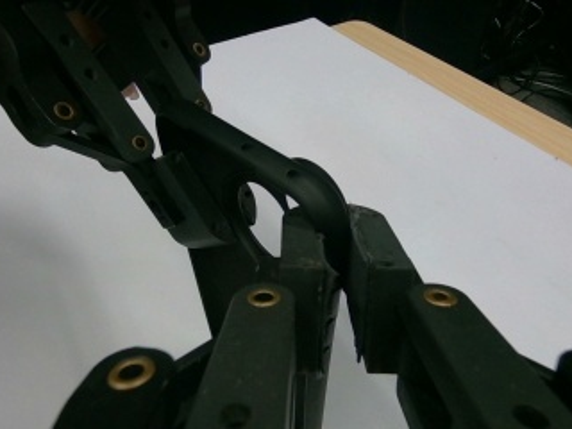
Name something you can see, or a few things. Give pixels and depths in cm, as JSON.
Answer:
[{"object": "case", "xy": [265, 159], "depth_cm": 10.4}]

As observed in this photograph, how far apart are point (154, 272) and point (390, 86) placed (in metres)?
0.341

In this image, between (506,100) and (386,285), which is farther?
(506,100)

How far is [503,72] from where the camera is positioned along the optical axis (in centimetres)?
165.8

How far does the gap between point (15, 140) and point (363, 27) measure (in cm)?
50.9

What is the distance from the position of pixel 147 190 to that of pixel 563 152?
1.470 feet

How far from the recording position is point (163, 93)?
0.488 ft

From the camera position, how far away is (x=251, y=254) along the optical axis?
13.7 centimetres

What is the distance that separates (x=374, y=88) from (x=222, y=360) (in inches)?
17.73

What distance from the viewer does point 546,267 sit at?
11.20 inches

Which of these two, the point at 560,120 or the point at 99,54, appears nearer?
the point at 99,54

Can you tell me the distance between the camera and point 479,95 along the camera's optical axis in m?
0.484

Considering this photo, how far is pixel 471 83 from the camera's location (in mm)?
504

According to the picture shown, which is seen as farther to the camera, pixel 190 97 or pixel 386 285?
pixel 190 97

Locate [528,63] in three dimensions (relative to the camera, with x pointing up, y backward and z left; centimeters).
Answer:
(68.9, -172.3, -110.4)

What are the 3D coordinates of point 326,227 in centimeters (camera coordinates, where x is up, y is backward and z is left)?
(-0.3, -9.5, -1.0)

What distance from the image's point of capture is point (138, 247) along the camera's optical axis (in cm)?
30.3

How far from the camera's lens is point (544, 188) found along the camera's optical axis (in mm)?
340
